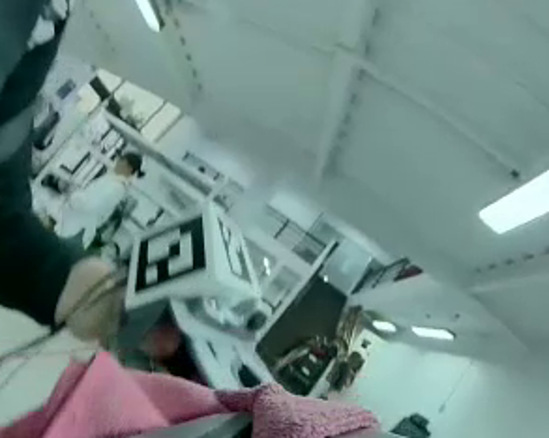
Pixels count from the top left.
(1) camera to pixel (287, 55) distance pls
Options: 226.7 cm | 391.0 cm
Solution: 226.7 cm
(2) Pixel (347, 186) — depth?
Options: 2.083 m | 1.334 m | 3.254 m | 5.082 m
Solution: 3.254 m
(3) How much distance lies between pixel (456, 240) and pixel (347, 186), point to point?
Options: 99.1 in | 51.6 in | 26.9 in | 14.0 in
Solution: 51.6 in
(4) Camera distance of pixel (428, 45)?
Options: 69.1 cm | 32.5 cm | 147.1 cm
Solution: 147.1 cm
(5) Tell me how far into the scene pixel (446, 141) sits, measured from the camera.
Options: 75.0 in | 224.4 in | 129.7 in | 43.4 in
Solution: 75.0 in
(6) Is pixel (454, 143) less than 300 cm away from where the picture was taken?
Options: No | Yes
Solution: Yes
